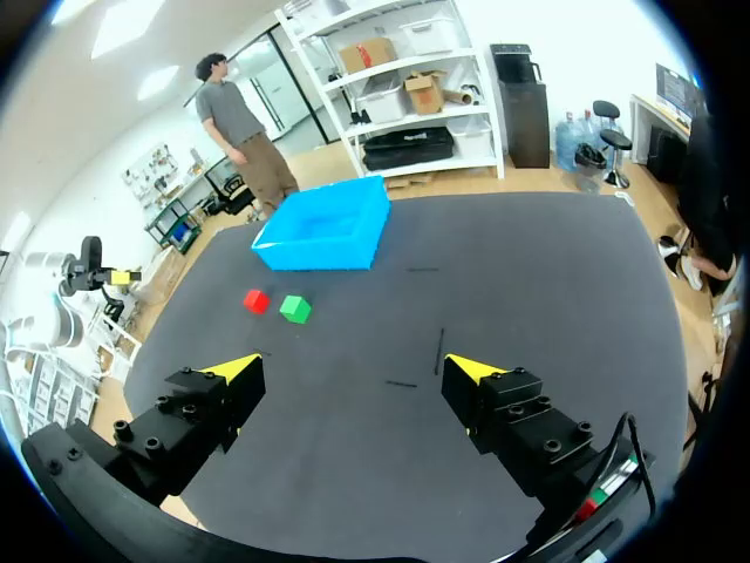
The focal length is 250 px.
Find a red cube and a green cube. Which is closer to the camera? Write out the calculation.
Red cube: at (256, 302), depth: about 40.2 cm
Green cube: at (295, 307), depth: about 35.2 cm
Depths: 35.2 < 40.2
Closer: green cube
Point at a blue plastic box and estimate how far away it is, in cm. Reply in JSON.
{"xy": [326, 228], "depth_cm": 50.6}
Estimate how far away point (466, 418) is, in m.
0.079
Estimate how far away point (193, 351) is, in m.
0.420
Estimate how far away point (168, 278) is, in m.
2.428
